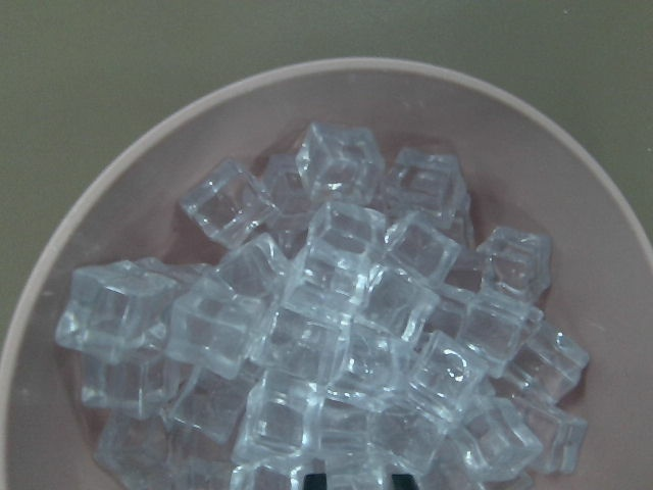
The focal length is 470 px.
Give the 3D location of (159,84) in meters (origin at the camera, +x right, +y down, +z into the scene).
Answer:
(-0.075, -0.073, 0.212)

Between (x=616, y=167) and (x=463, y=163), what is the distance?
0.148m

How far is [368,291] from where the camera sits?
6.35 inches

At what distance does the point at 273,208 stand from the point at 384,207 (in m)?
0.040

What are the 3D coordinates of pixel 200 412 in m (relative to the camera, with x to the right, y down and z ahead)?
(-0.042, 0.055, 0.158)

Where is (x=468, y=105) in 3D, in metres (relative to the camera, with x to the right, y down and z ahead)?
(0.044, -0.045, 0.149)

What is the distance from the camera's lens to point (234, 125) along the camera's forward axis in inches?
5.60

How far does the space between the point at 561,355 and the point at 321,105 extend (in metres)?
0.129

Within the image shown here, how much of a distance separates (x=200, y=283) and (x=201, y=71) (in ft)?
0.369

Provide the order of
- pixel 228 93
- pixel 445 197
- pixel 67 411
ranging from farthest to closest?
1. pixel 445 197
2. pixel 67 411
3. pixel 228 93

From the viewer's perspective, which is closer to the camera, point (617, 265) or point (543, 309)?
point (617, 265)

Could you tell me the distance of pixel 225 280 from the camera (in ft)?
0.519

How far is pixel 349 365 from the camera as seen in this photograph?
15.7cm

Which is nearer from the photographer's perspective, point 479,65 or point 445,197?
point 445,197

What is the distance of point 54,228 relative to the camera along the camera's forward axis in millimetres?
201

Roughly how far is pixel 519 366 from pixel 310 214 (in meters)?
0.099

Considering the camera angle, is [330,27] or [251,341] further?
[330,27]

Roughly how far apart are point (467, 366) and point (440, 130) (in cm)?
8.4

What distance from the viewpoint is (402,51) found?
24.0cm

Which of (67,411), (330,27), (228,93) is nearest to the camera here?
(228,93)

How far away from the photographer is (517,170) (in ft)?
0.554

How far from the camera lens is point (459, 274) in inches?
7.44

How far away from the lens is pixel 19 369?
0.126 m
